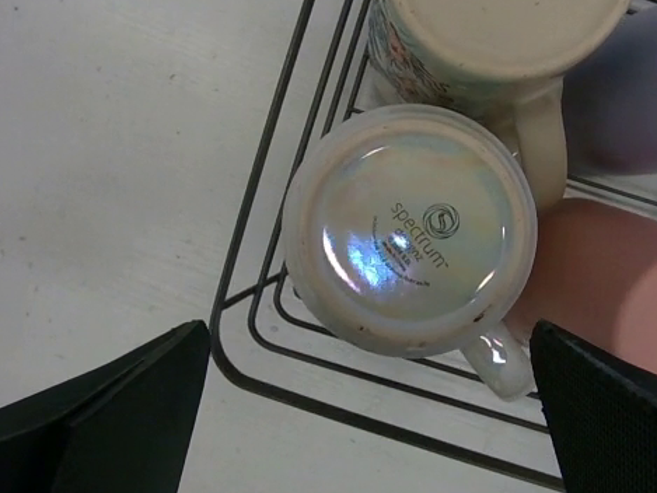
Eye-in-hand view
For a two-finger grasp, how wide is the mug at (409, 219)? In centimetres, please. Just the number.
8.3

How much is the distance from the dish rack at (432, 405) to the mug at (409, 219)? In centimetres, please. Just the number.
18.9

